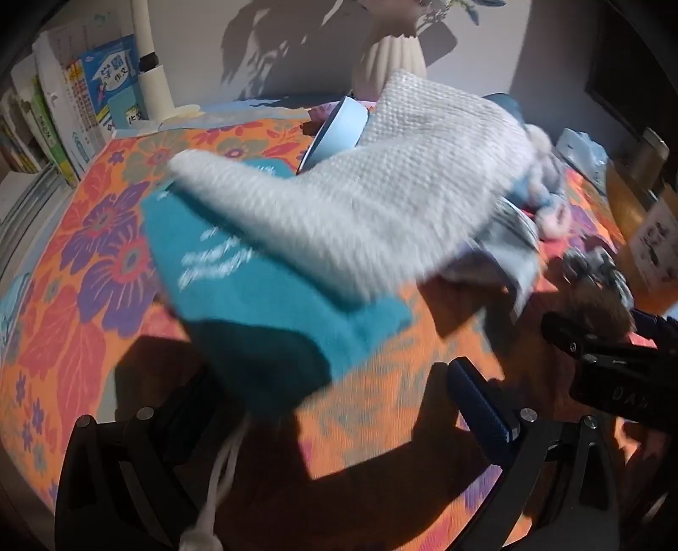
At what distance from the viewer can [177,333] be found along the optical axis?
0.12 m

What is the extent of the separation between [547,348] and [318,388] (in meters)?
0.14

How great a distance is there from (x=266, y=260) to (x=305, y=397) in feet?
0.17

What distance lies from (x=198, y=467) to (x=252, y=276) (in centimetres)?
8.9

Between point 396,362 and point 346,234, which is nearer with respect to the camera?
point 346,234

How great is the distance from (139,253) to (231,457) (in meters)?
0.15

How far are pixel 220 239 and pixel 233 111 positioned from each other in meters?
0.32

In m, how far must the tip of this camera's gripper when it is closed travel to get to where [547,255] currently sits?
0.18

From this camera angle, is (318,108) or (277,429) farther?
(318,108)

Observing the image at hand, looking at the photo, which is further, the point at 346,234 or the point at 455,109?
the point at 455,109

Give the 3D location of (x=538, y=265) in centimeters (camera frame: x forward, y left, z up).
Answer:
(8.7, -8.7, 0.8)

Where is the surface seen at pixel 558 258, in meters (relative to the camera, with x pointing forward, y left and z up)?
(0.154, -0.181, 0.020)

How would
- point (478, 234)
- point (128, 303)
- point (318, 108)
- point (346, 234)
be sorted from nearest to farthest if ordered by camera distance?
point (346, 234), point (478, 234), point (128, 303), point (318, 108)

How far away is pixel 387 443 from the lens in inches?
3.65

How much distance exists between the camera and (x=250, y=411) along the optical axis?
82 mm

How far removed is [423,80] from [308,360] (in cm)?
16.5

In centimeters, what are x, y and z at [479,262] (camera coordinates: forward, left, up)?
(11.3, -6.9, 1.0)

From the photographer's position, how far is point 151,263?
0.466 ft

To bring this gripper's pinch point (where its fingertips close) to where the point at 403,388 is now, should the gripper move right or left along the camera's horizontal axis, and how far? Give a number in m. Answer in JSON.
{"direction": "right", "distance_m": 0.030}

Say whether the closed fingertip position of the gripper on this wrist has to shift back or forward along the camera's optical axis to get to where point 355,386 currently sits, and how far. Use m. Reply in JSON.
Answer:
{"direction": "back", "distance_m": 0.024}

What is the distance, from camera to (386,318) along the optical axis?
98mm

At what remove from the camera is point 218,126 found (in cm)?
25.8

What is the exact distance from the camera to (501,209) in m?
0.10

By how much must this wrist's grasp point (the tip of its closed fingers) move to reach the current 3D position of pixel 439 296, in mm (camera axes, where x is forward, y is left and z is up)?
(3, -56, 27)

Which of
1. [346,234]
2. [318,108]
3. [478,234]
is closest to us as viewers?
[346,234]

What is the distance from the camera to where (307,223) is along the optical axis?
8.1 cm

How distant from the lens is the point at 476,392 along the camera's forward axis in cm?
8.0
